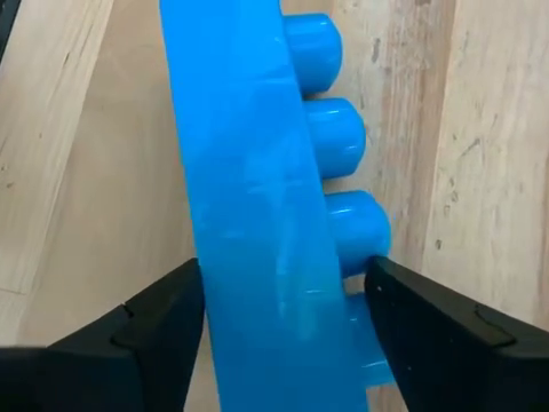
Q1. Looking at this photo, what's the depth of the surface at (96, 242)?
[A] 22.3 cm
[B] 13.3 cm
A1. [B] 13.3 cm

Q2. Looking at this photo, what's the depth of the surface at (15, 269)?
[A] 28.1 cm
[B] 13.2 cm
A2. [B] 13.2 cm

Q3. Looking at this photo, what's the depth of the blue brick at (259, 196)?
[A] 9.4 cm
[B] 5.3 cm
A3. [A] 9.4 cm

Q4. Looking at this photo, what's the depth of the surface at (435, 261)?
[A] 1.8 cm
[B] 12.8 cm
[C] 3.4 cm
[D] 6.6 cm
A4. [B] 12.8 cm

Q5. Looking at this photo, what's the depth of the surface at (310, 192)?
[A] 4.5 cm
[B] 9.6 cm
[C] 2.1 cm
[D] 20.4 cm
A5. [B] 9.6 cm

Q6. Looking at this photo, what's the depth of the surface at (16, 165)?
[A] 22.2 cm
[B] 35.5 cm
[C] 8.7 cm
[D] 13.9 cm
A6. [D] 13.9 cm

